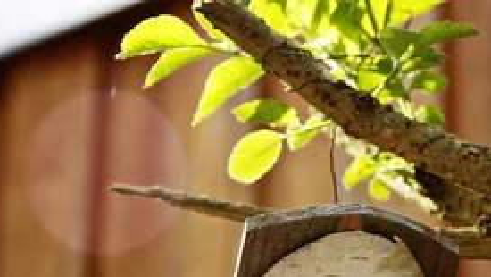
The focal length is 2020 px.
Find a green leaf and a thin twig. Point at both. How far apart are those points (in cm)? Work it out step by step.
Green leaf: pixel (158, 36), depth: about 117.8 cm
Thin twig: pixel (193, 202), depth: about 123.8 cm
Offset in the image plane: about 9.5 cm
Depth offset = 123.8 - 117.8 = 6.0 cm
Distance = sqrt(offset in the image plane^2 + depth offset^2) = sqrt(9.5^2 + 6.0^2) = 11.2 cm
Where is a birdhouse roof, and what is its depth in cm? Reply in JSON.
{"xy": [324, 224], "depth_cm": 117.9}
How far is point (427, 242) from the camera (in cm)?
119.3
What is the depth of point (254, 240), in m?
1.173
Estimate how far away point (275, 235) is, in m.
1.172
